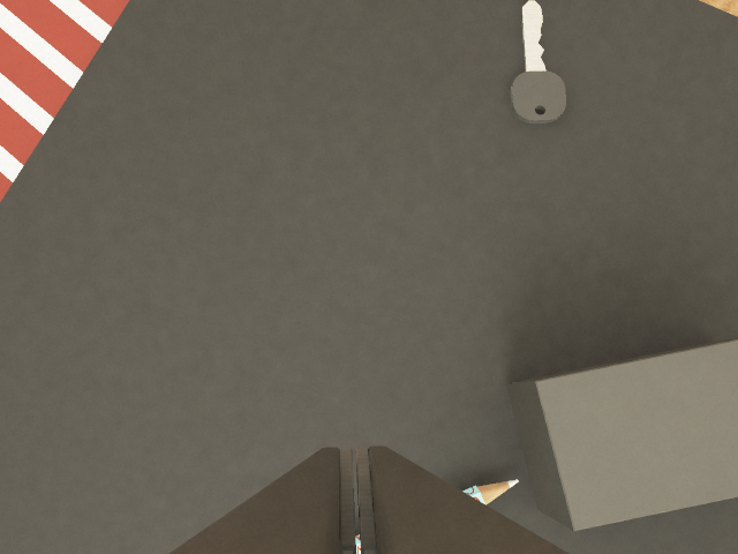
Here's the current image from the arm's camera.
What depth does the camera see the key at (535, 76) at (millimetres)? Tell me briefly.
The key at (535, 76) lies at roughly 262 mm from the camera.
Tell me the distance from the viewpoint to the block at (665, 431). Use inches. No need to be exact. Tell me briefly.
Seen from the camera, the block at (665, 431) lies at a depth of 8 in.
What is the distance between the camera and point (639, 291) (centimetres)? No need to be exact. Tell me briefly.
From the viewpoint of this photo, point (639, 291) is 25 cm away.
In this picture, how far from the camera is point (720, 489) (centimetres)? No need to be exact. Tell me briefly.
Relative to the camera, point (720, 489) sits at a depth of 20 cm.
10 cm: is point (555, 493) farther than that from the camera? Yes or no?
yes
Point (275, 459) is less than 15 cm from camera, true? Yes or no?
no
